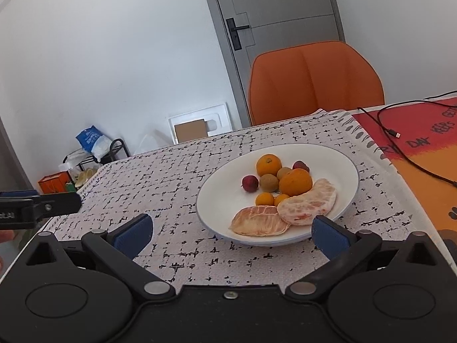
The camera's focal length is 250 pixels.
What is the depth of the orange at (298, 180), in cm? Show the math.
Real span ≈ 4.1 cm
Edge pixels: (280, 190), (310, 175)
Span in pixels = √((310 - 280)² + (190 - 175)²) = 34 px
Depth = focal length · real span / span in pixels = 250 · 4.1 / 34 = 30.1 cm
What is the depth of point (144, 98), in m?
1.829
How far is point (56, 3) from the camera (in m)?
1.454
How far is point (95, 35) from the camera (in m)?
1.609
